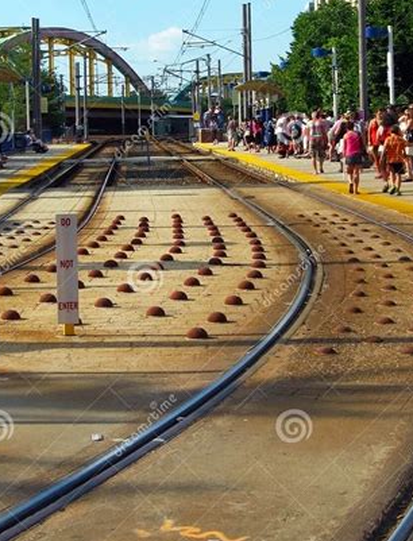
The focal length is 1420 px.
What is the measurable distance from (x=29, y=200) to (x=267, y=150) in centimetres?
2899

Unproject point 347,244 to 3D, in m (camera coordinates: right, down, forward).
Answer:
(1.90, -0.34, 19.08)

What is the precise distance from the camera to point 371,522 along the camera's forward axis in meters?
6.59

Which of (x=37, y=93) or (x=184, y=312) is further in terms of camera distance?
(x=37, y=93)

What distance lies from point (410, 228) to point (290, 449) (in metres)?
13.7

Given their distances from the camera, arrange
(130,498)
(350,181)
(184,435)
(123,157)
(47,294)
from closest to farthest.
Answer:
(130,498), (184,435), (47,294), (350,181), (123,157)

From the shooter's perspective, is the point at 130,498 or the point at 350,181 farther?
the point at 350,181

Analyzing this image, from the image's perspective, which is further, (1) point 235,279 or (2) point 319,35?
(2) point 319,35

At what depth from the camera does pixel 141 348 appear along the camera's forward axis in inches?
438

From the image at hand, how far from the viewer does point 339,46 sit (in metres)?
63.5

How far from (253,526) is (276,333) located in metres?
5.09

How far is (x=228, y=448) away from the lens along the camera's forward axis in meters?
7.99

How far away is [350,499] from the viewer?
6973 mm

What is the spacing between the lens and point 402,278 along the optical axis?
1521 centimetres

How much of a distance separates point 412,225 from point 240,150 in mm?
45077

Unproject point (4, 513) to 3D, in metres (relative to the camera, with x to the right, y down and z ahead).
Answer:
(-0.96, 1.15, 6.81)

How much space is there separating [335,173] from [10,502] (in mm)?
31912

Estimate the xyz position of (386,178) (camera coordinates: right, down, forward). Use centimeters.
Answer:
(394, -201, 3102)

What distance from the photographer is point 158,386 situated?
31.7 ft

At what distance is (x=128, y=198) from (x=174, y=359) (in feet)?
66.7

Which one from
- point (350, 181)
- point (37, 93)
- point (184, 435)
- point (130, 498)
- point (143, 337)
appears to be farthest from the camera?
point (37, 93)

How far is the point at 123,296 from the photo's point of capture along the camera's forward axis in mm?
14178

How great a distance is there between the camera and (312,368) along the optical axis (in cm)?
1019
